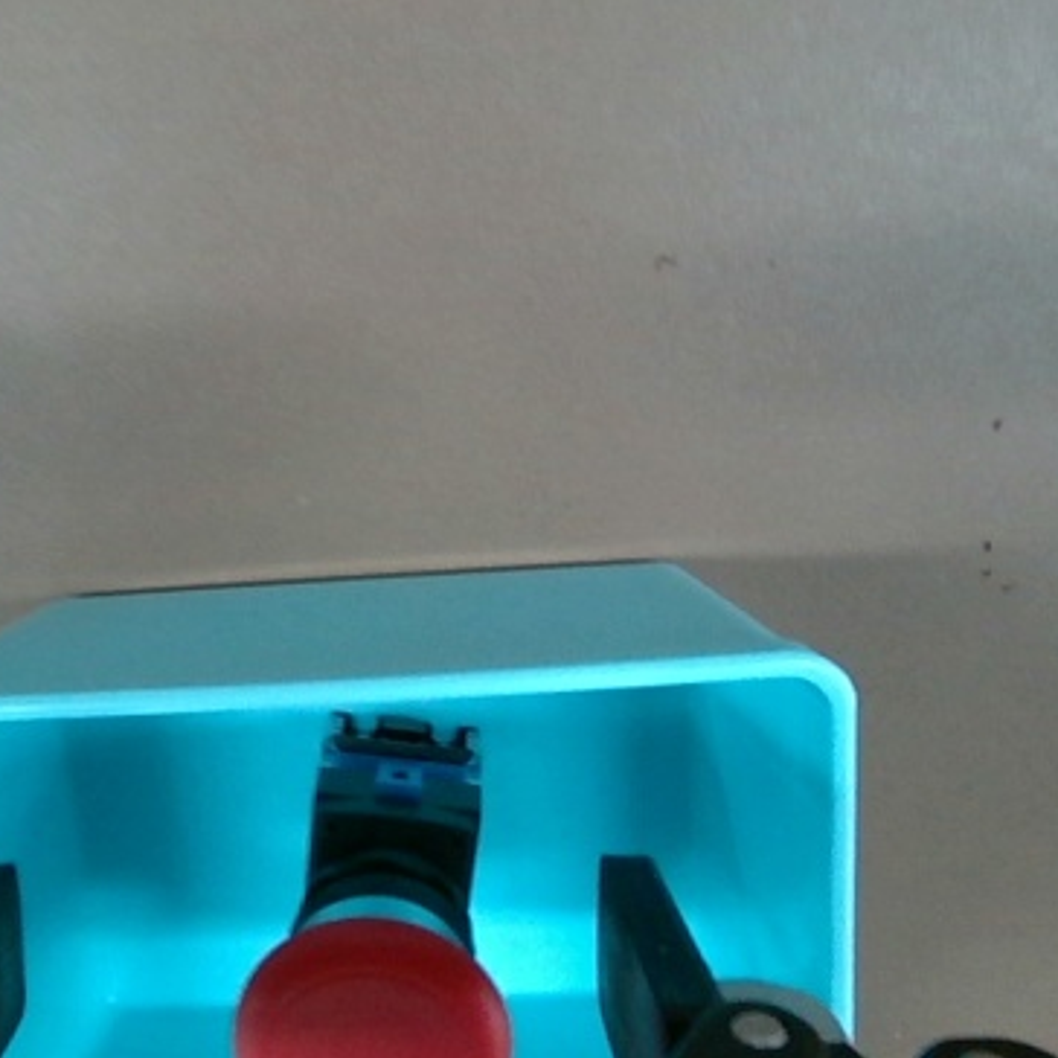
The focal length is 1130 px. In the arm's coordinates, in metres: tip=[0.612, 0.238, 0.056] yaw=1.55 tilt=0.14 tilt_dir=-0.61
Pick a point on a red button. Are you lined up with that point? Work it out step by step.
Red button: pixel (370, 1033)
Where the gripper would land: (313, 897)
Error right in the image ≈ 0.009 m
Error up in the image ≈ -0.011 m
Image right, in the arm's axes = (cos(yaw), sin(yaw)) = (cos(1.55), sin(1.55)) = (0.021, 1.000)
Image up, in the arm's axes = (-sin(yaw), cos(yaw)) = (-1.000, 0.021)
Move = error right · image right + error up · image up = 0.009 · (0.021, 1.000) + (-0.011) · (-1.000, 0.021) = (0.011, 0.009) m
New position = tip + move = (0.612, 0.238) + (0.011, 0.009) = (0.623, 0.247) m
Distance to move = √(0.011² + 0.009²) = 0.014 m
Lined up (within 0.02 m)? 0.014 < 0.02, so yes
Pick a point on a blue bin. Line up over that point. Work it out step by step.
Blue bin: pixel (120, 748)
Where the gripper would land: (313, 897)
Error right in the image ≈ -0.049 m
Error up in the image ≈ -0.007 m (as if seen from straight overhead; perspective puts the point's pixel above the landing spot)
Image right, in the arm's axes = (cos(yaw), sin(yaw)) = (cos(1.55), sin(1.55)) = (0.021, 1.000)
Image up, in the arm's axes = (-sin(yaw), cos(yaw)) = (-1.000, 0.021)
Move = error right · image right + error up · image up = -0.049 · (0.021, 1.000) + (-0.007) · (-1.000, 0.021) = (0.006, -0.049) m
New position = tip + move = (0.612, 0.238) + (0.006, -0.049) = (0.618, 0.189) m
Distance to move = √(0.006² + (-0.049)²) = 0.049 m
Lined up already (within 0.02 m)? 0.049 ≥ 0.02, so no
